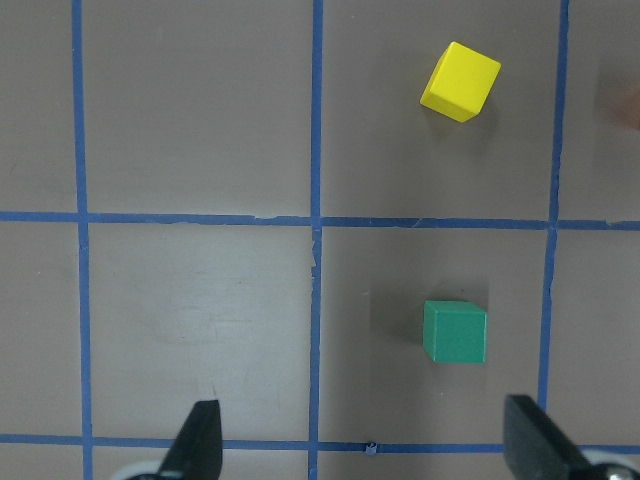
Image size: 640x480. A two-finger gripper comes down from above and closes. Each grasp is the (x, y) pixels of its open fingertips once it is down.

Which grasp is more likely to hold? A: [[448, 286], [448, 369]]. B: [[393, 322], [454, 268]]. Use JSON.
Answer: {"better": "A", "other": "slips"}

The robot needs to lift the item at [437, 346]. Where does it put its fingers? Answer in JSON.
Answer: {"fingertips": [[410, 330], [491, 327]]}

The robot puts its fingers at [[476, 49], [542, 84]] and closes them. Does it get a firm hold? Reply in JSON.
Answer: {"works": false, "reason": "slips"}

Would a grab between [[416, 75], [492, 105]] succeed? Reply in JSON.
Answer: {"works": true}

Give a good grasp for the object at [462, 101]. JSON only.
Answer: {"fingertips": [[421, 71], [490, 102]]}

